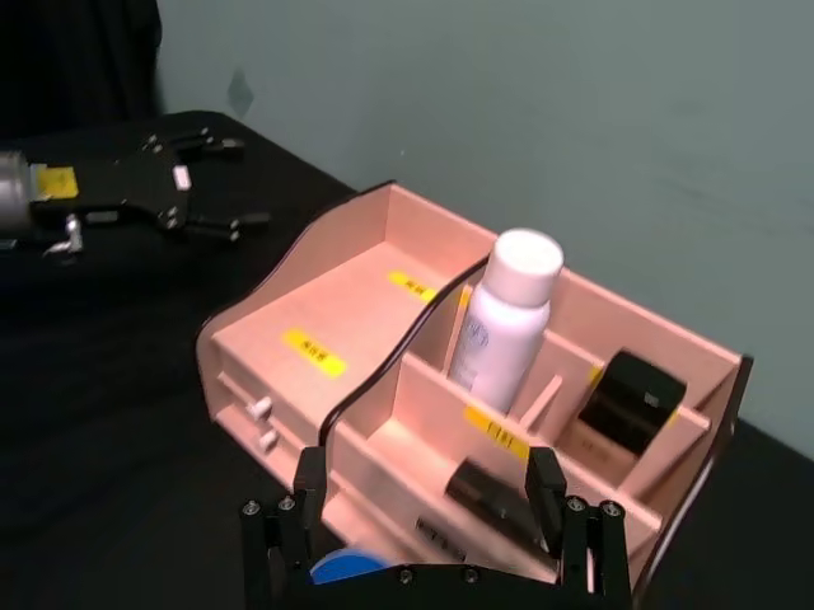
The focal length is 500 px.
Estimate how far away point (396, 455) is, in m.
0.32
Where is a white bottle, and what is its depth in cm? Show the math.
Position in the image: (499, 343)
Edges: (479, 400), (536, 231)
Apparent size = sqrt((536 - 479)^2 + (400 - 231)^2) = 178 px
Real size: about 10.2 cm
Distance = focal length * real size / apparent size = 500 * 10.2 / 178 = 28.7 cm
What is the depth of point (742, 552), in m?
0.34
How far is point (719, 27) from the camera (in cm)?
35.2
